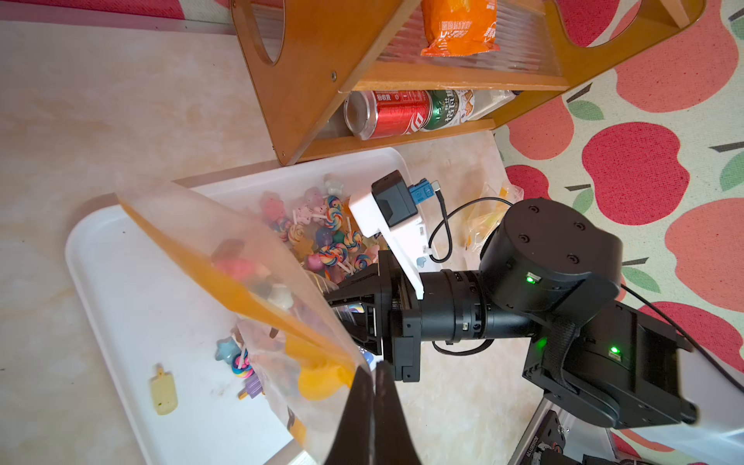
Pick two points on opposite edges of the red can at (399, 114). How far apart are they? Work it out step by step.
Real size ~ 12.2 cm
Opposite edges: (344, 115), (430, 114)
Size in pixels = sqrt((430 - 344)**2 + (115 - 114)**2) = 86 px
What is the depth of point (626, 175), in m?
0.51
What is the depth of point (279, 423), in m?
0.26
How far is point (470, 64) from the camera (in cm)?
29.0
